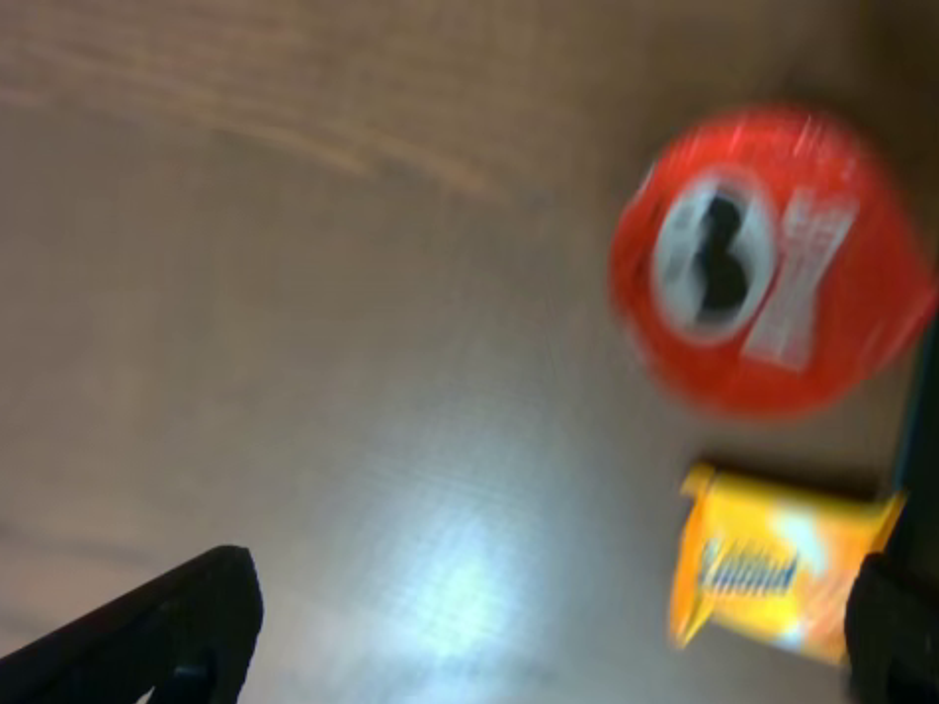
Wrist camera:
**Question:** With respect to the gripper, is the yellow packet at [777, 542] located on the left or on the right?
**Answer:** I'd say right.

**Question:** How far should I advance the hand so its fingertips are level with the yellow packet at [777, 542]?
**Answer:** Still 3.9 inches.

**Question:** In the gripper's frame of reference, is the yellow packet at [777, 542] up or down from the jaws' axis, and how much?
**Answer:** It's 3.3 inches down in the gripper's frame.

